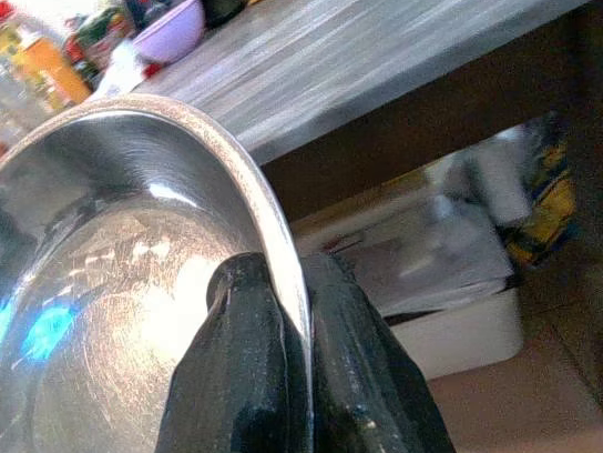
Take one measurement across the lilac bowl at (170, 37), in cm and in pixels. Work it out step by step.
Physical size ≈ 12.3 cm
Edge pixels: (144, 58), (203, 13)
Size in the image = √((203 − 144)² + (58 − 13)²) = 74 px
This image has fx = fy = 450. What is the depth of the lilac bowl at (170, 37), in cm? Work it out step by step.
Distance = focal length × physical size / size in the image = 450 × 12.3 / 74 = 74.8 cm
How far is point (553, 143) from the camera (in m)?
0.69
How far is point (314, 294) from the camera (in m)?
0.08
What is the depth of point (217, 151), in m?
0.10
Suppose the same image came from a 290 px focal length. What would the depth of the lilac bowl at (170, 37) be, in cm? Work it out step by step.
Distance = focal length × physical size / size in the image = 290 × 12.3 / 74 = 48.2 cm
